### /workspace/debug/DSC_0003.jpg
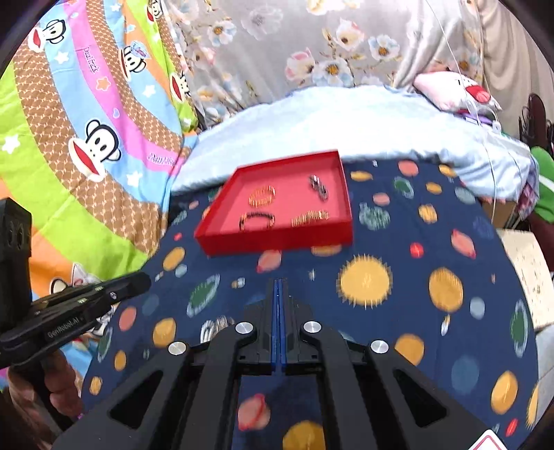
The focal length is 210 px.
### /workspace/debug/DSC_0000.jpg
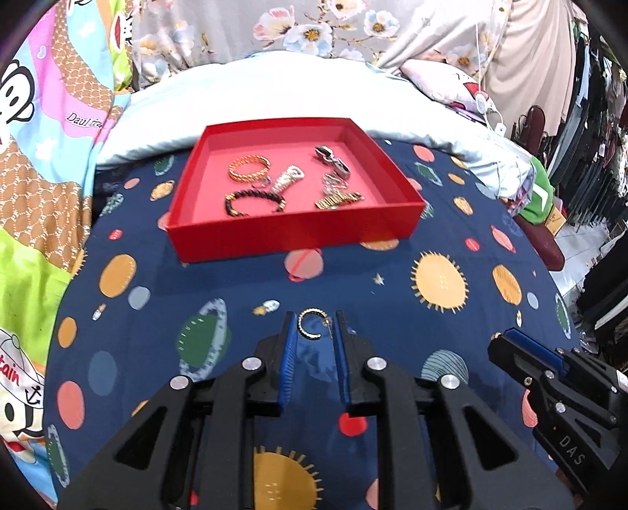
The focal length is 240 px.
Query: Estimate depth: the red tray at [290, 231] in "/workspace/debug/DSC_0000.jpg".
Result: 20.8 centimeters
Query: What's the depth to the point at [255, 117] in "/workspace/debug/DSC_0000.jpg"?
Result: 37.1 centimeters
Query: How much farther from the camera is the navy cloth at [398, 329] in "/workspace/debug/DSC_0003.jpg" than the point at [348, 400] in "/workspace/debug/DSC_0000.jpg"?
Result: 11.9 centimeters
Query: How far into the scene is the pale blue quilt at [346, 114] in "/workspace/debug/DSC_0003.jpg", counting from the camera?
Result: 69.2 centimeters
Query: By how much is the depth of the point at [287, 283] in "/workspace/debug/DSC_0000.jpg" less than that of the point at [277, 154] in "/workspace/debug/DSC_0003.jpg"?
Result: 31.6 centimeters
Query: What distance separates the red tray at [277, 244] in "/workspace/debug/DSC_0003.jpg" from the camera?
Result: 31.3 centimeters
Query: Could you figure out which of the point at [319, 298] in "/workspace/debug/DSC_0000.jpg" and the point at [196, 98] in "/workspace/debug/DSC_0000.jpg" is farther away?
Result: The point at [196, 98] in "/workspace/debug/DSC_0000.jpg"
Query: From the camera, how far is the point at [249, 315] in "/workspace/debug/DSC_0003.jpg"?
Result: 8.9 centimeters
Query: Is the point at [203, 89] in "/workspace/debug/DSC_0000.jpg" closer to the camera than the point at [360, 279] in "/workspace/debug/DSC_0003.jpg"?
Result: No
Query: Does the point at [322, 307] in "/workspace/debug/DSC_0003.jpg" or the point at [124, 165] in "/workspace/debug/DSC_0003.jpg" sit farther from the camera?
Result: The point at [124, 165] in "/workspace/debug/DSC_0003.jpg"
